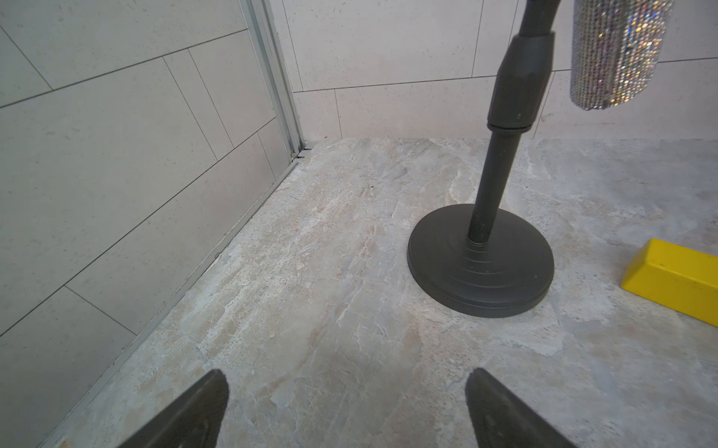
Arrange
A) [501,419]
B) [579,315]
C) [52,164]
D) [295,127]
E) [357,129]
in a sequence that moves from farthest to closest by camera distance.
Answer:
[295,127]
[357,129]
[52,164]
[579,315]
[501,419]

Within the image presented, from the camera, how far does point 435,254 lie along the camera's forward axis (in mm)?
208

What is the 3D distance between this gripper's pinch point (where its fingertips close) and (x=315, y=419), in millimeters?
85

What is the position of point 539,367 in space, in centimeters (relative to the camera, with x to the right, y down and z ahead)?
(11.7, 7.7, 15.4)

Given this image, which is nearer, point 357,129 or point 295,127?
point 357,129

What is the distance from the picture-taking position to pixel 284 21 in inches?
14.73

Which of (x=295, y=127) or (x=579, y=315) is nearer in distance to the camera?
(x=579, y=315)

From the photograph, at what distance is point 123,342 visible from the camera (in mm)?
264

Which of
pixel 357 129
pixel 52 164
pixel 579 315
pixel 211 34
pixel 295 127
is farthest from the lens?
pixel 295 127

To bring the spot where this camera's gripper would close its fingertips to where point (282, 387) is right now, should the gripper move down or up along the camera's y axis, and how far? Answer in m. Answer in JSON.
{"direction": "down", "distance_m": 0.047}

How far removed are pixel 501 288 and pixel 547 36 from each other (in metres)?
0.140

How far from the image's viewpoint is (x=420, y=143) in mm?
368

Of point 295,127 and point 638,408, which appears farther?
point 295,127

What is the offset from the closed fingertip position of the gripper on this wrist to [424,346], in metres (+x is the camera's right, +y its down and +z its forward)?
(0.052, 0.023, 0.078)

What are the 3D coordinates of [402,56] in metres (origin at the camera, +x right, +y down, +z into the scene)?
(0.075, -0.233, 0.352)

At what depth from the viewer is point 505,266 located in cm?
19.0

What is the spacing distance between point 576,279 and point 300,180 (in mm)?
308

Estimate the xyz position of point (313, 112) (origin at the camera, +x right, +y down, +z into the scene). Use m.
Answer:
(-0.064, -0.203, 0.447)

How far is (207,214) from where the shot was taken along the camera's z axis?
342 millimetres

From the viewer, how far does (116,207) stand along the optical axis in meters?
0.250

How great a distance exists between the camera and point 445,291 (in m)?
0.188

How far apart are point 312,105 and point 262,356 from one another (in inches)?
15.34

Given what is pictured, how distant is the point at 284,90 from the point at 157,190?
259 millimetres

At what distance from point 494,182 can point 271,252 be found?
8.21 inches

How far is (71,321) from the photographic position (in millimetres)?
227

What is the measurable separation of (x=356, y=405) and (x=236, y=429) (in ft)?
0.252

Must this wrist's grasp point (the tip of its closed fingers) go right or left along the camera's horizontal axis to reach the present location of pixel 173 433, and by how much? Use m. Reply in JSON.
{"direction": "left", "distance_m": 0.046}
